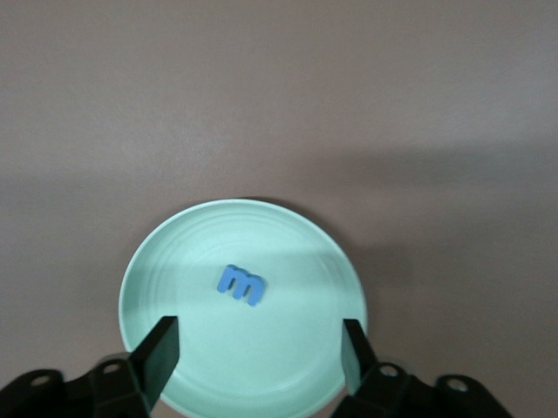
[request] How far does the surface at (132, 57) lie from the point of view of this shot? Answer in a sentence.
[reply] I'd say 0.267 m.
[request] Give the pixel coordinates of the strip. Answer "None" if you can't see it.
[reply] None
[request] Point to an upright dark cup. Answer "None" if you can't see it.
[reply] None
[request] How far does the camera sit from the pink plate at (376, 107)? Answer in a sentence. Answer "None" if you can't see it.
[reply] None
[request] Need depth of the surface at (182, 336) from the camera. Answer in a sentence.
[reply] Its depth is about 0.300 m.
